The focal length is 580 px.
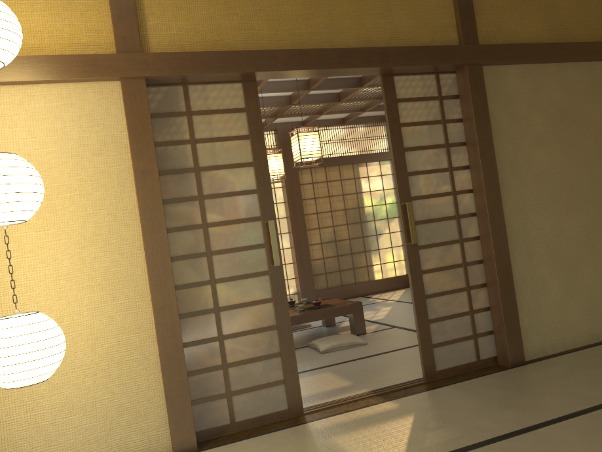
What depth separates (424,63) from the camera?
4.08 metres

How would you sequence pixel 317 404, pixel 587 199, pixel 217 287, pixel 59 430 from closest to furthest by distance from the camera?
pixel 59 430
pixel 217 287
pixel 317 404
pixel 587 199

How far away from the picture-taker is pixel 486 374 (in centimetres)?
408

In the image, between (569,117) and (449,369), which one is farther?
(569,117)

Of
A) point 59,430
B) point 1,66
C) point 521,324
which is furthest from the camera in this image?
point 521,324

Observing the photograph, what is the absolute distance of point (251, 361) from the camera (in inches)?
148

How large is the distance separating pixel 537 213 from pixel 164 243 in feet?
9.17

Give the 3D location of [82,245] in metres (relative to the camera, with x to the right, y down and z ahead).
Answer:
(-1.25, 0.11, 3.35)

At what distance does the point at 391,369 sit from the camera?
4.62 metres

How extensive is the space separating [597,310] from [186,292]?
3.21 meters

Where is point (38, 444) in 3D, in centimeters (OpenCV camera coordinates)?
(-144, 120, 322)

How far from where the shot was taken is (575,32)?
465 cm

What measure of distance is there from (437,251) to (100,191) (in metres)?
2.37

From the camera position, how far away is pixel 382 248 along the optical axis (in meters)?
9.91

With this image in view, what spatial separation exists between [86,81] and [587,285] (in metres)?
3.91

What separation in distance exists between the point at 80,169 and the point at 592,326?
3911 millimetres

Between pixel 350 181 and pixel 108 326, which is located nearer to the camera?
pixel 108 326

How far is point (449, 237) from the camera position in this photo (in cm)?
430

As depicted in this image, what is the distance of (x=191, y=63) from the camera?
11.6 feet

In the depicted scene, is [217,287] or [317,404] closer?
[217,287]

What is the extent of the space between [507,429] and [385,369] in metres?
1.66

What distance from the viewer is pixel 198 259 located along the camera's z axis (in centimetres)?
369

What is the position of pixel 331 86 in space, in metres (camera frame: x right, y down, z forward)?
(0.38, -1.73, 7.23)
